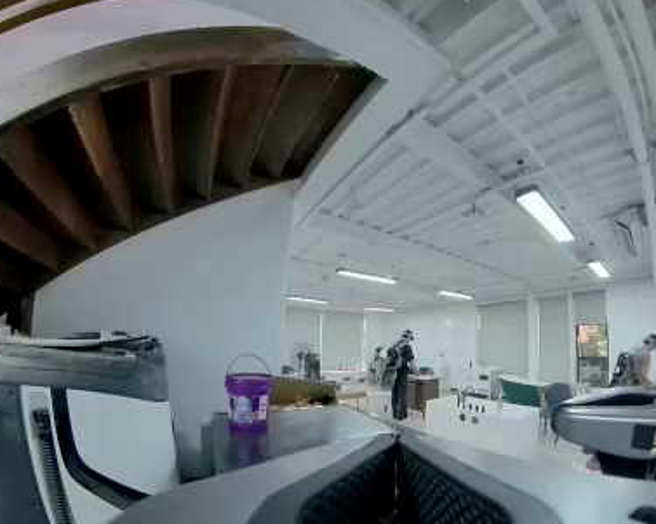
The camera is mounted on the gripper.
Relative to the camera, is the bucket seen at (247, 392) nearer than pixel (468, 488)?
no
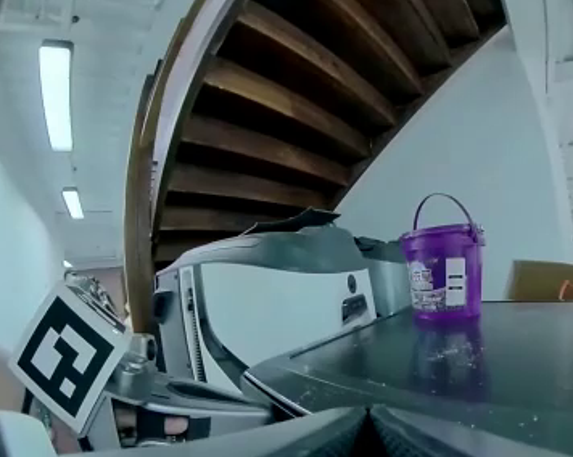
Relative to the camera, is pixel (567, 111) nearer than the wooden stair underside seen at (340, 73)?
no
